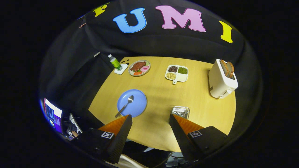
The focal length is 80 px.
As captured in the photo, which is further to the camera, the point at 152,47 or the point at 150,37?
the point at 152,47

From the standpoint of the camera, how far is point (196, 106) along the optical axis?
0.356 meters

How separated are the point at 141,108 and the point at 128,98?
0.374 feet

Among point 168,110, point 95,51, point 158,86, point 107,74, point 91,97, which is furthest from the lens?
point 107,74

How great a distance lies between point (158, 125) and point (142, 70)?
48.0cm

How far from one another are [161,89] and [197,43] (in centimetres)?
54.3

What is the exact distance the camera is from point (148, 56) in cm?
75.3

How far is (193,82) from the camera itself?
0.452 m

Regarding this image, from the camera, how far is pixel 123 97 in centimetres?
48.7

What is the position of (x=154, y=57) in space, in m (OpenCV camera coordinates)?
(0.035, -0.337, 0.714)

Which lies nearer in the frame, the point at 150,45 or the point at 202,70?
the point at 202,70

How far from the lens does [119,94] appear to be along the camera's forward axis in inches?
20.66

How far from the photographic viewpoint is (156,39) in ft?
1.791

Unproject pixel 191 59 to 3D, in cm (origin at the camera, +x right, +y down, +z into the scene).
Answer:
(39.3, -31.1, 63.0)

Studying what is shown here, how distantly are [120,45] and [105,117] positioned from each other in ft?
2.708

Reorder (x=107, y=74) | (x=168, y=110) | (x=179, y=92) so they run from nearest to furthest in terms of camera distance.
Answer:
(x=168, y=110) < (x=179, y=92) < (x=107, y=74)

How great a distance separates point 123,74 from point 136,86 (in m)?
0.221

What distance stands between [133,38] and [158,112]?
747mm

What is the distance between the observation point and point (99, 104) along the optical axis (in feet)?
1.649

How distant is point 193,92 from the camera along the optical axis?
417 millimetres

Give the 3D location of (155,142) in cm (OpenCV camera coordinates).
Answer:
(2.1, 32.3, 29.0)

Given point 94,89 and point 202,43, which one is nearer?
point 202,43

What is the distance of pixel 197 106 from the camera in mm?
355
